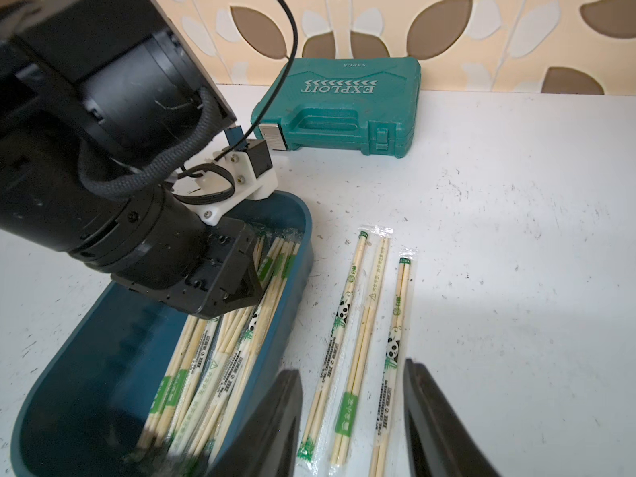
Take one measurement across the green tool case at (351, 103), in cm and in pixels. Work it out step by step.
Actual size ≈ 22.0 cm
Edge pixels: (275, 98), (415, 108)
Size in the image = sqrt((415 - 275)^2 + (108 - 98)^2) = 140 px
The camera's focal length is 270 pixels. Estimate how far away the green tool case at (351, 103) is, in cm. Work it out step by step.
Depth = focal length * actual size / size in the image = 270 * 22.0 / 140 = 42.4 cm
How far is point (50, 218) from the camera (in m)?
0.125
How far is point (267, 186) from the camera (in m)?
0.259
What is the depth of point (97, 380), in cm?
23.7
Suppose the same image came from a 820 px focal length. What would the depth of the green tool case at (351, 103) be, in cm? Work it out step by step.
Depth = focal length * actual size / size in the image = 820 * 22.0 / 140 = 128.9 cm
